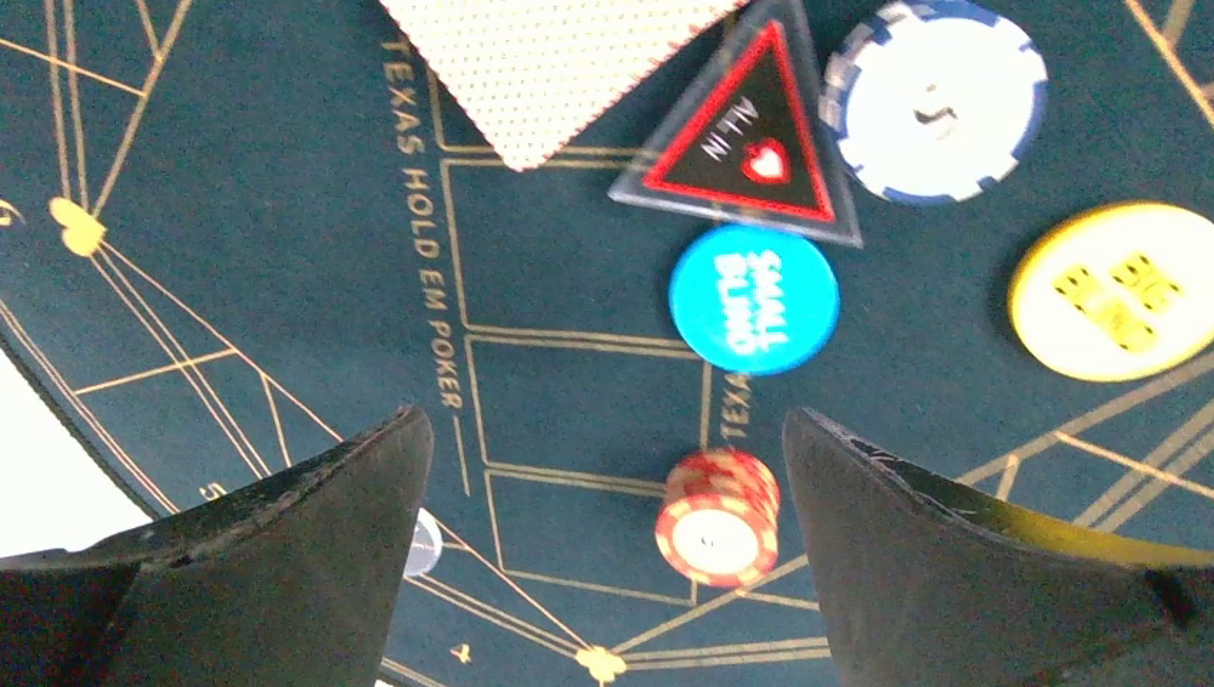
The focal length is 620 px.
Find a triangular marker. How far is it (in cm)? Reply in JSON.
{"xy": [735, 163], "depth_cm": 16.8}
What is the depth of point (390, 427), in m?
0.127
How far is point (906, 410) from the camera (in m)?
0.202
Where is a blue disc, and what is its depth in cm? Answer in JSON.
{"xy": [752, 282], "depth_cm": 18.7}
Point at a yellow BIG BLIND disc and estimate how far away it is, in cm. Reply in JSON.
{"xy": [1110, 301], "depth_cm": 16.7}
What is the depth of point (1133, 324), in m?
0.168
